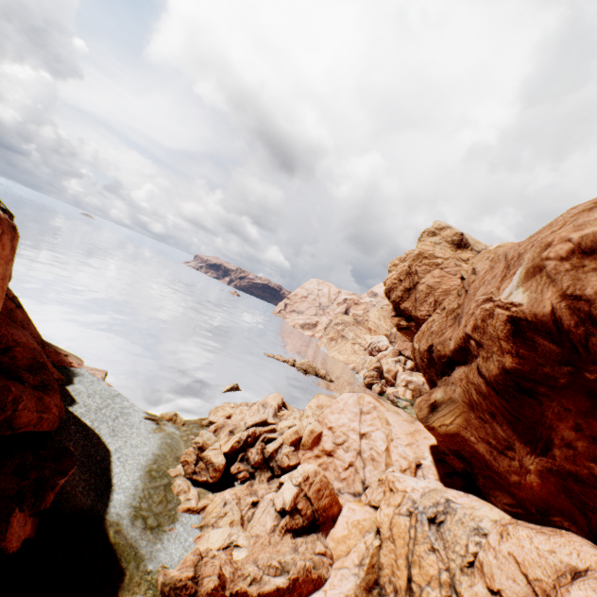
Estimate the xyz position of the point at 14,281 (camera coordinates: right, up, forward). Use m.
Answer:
(-46.14, 2.62, 49.18)

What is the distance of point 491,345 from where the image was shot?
525 inches

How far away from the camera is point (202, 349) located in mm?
55120

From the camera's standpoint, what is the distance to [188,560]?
49.8ft

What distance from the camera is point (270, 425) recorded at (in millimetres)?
27059

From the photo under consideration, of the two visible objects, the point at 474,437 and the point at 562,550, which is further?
the point at 474,437

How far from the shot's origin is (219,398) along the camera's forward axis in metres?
39.2

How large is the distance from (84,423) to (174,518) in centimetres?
972

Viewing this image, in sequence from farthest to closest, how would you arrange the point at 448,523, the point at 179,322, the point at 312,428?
1. the point at 179,322
2. the point at 312,428
3. the point at 448,523

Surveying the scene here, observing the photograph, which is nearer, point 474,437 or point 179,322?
point 474,437

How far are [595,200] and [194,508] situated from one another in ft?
89.6

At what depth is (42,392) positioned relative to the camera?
66.8 feet

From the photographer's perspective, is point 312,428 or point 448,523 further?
point 312,428

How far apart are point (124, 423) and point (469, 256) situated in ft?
185

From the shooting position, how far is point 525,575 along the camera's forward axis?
11496mm

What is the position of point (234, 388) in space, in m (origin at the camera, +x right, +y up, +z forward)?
(-9.12, -12.98, 43.23)

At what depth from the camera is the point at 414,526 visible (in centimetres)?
1551

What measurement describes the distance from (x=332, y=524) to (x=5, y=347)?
2473 cm

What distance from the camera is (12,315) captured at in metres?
26.1

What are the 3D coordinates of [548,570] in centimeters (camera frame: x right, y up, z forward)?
(923, -1004, 1111)

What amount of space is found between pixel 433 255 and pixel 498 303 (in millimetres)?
42239

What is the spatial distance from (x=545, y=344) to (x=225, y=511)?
20.1 metres

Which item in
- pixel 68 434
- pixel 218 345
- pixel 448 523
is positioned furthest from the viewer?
pixel 218 345
